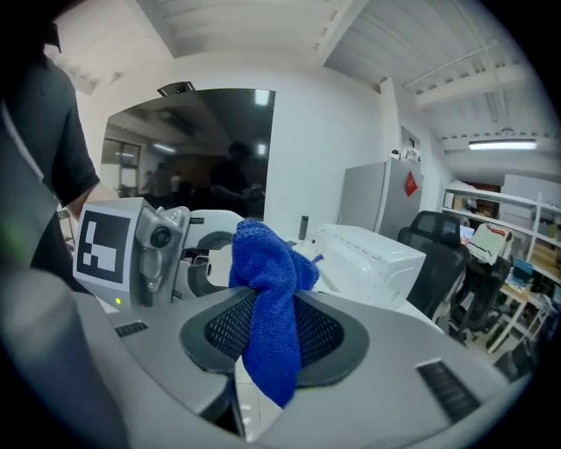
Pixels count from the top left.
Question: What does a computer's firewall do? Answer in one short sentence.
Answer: It monitors network traffic and blocks connections that break its security rules.

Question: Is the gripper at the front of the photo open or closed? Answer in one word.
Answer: Closed

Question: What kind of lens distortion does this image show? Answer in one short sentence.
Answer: The image has a wide fisheye look, with curved lines and dark corners.

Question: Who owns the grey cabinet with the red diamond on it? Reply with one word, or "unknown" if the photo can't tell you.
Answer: Unknown

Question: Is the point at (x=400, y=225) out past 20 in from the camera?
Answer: yes

